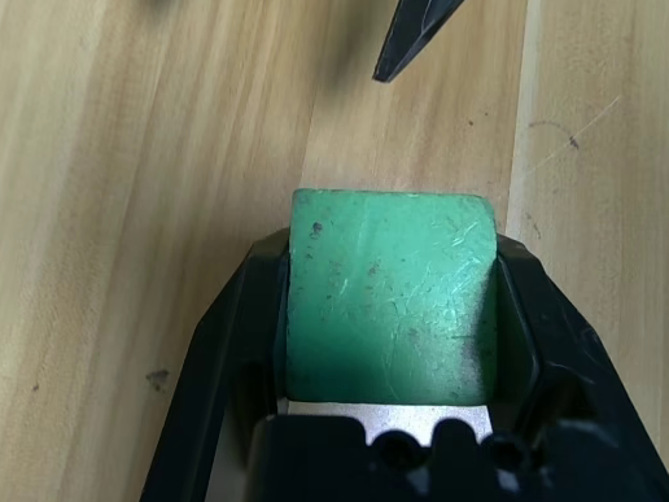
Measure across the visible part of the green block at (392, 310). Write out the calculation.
Real span ~ 3.9 cm
Edges: (389, 404), (396, 193)
Span in pixels = sqrt((396 - 389)**2 + (404 - 193)**2) = 211 px
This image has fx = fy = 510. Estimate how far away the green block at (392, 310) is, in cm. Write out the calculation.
Depth = focal length * real span / span in pixels = 510 * 3.9 / 211 = 9.4 cm
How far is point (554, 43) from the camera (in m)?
0.213
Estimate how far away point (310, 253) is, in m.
0.097
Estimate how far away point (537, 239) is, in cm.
19.7
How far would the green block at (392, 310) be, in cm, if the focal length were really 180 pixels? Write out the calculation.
Depth = focal length * real span / span in pixels = 180 * 3.9 / 211 = 3.3 cm
